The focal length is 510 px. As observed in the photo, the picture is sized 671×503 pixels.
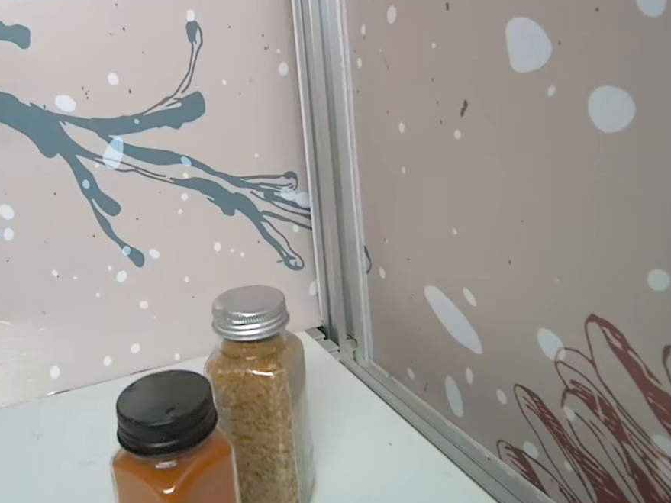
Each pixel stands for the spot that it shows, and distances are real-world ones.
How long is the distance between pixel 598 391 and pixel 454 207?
0.484 ft

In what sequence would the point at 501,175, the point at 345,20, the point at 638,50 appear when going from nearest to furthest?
the point at 638,50
the point at 501,175
the point at 345,20

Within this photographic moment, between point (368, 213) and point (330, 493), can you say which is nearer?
point (330, 493)

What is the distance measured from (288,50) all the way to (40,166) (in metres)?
0.29

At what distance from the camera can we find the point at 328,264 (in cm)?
59.5

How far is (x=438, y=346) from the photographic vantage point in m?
0.52

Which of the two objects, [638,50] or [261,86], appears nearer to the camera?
[638,50]

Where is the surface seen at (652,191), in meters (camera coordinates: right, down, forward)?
(0.162, -0.033, 0.333)

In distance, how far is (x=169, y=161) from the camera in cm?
51.5

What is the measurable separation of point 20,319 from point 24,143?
0.17 meters

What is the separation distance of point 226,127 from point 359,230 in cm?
17.7

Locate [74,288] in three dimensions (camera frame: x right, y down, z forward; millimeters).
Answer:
(-275, 40, 501)

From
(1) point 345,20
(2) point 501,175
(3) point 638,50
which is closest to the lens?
(3) point 638,50

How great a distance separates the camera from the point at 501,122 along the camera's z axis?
0.40 m

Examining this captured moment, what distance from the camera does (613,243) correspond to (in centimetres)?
35.6

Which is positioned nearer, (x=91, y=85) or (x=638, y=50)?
(x=638, y=50)

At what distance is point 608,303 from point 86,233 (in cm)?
43.2

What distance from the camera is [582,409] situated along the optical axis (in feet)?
1.31

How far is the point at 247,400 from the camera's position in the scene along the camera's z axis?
0.31 metres

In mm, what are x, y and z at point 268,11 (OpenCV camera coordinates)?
(-72, -239, 530)

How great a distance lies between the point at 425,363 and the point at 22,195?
0.42 metres

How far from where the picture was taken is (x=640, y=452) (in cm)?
37.5

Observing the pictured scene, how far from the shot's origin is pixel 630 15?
12.70 inches
